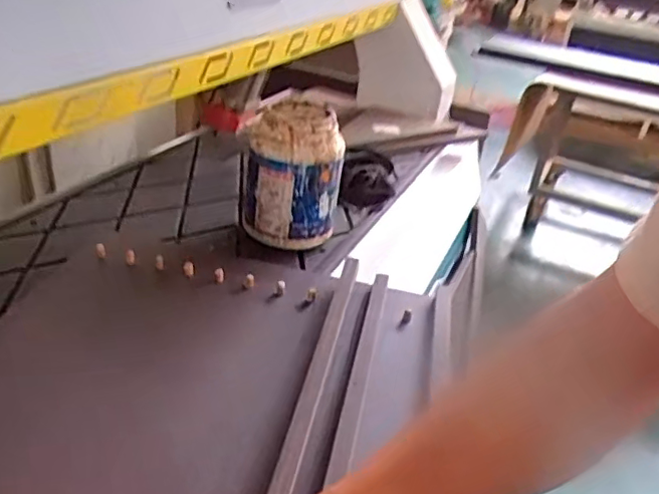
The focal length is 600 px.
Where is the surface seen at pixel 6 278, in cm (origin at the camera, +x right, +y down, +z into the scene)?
(-40.7, 4.0, 75.8)

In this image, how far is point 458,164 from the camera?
1.410 metres

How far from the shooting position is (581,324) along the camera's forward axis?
38.6 cm

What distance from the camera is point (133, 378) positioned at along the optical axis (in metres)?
0.636

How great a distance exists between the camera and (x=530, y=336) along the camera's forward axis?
393mm

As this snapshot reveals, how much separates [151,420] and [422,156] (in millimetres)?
890

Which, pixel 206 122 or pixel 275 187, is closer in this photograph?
pixel 275 187

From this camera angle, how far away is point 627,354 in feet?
1.256

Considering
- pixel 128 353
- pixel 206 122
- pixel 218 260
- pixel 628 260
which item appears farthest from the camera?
pixel 206 122

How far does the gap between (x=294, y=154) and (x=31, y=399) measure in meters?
0.440

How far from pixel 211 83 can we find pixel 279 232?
225 mm

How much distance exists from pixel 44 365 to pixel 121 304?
4.81 inches

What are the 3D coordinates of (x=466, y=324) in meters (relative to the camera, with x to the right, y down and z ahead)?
(0.356, 0.202, 1.560)

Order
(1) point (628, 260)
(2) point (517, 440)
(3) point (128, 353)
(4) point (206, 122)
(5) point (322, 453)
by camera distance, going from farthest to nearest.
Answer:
(4) point (206, 122), (3) point (128, 353), (5) point (322, 453), (2) point (517, 440), (1) point (628, 260)

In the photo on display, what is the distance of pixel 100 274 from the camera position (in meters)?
0.767

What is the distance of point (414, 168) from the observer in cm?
127.2

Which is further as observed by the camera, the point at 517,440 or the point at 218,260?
the point at 218,260

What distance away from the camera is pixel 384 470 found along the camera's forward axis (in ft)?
1.243

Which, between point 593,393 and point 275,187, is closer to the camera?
point 593,393

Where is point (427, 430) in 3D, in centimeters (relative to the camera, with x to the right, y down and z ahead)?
(6.3, 11.7, 38.4)

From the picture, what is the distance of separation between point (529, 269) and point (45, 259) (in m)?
2.184

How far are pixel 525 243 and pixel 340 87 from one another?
4.572 ft

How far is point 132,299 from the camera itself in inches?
28.70
